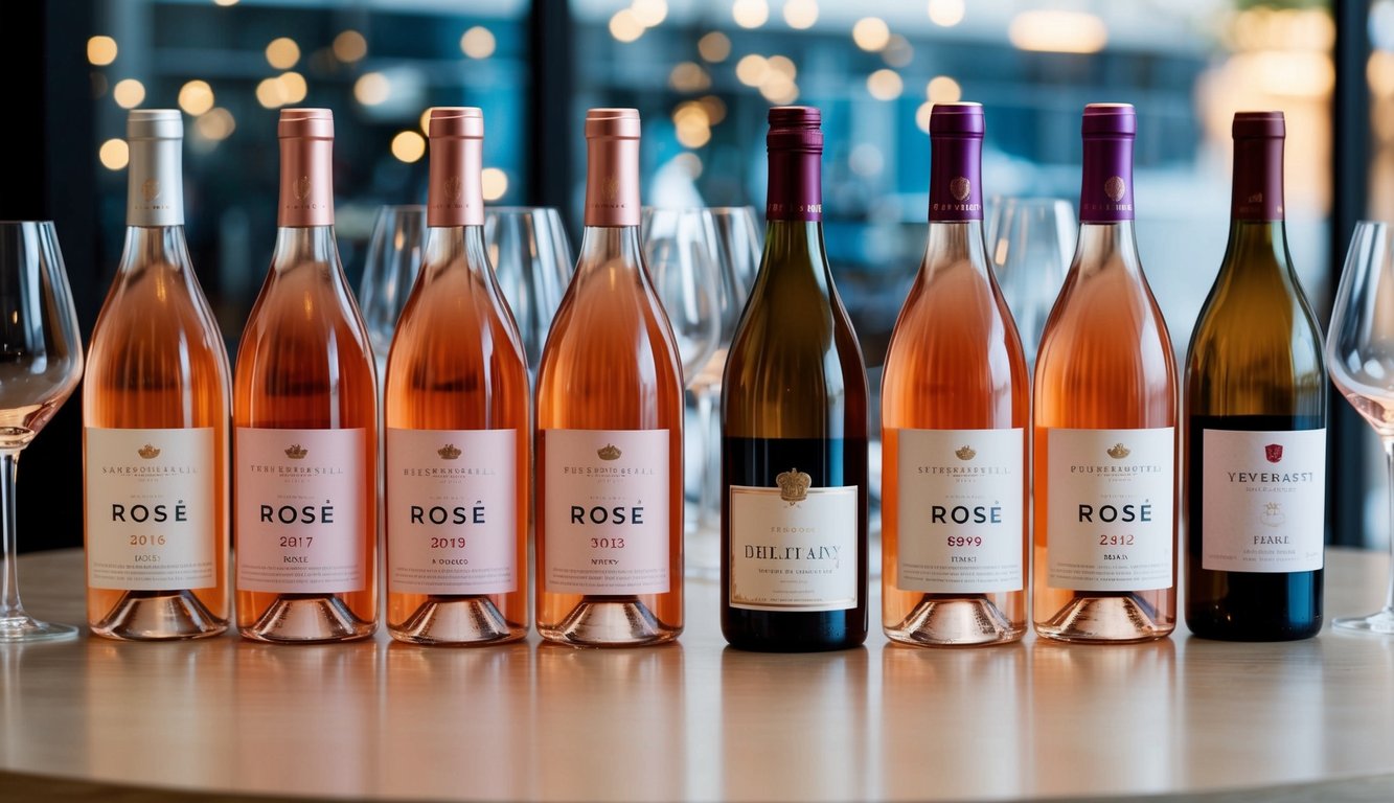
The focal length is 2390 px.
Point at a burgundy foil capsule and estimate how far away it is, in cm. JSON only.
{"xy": [957, 162], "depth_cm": 132.0}
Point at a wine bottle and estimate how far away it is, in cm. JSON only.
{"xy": [792, 429], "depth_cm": 134.6}
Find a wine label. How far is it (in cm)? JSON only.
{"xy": [452, 510], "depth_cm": 131.2}
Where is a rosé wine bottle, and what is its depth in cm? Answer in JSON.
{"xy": [953, 426], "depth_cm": 137.9}
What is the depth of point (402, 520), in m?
1.320
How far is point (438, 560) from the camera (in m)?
1.312
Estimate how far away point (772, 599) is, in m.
1.315
